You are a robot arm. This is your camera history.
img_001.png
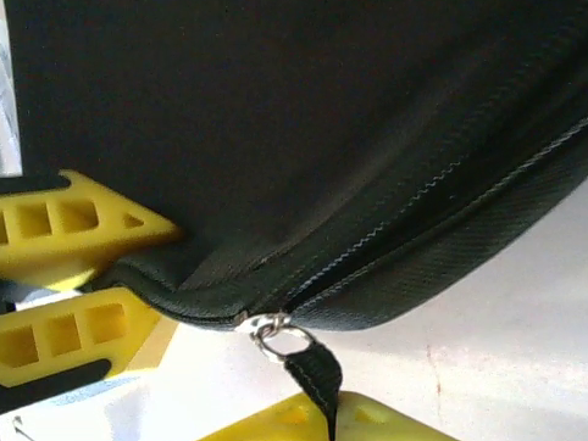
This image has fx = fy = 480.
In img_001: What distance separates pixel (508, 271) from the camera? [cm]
14.9cm.
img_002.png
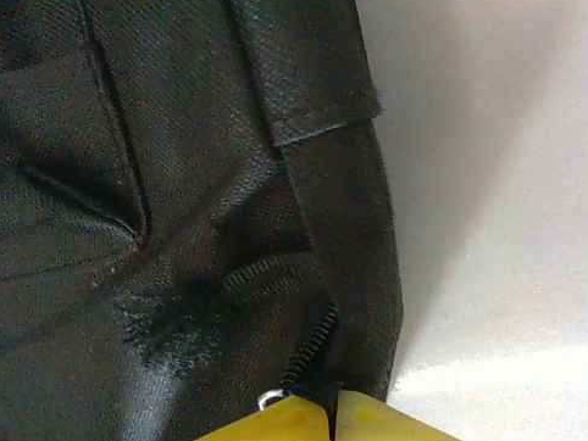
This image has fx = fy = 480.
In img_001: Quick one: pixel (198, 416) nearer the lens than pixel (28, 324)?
No.
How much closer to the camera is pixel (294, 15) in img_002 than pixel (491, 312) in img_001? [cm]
4.0cm.
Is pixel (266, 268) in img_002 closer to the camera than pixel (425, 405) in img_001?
Yes.
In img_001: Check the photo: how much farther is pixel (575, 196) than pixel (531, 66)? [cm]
4.6cm.
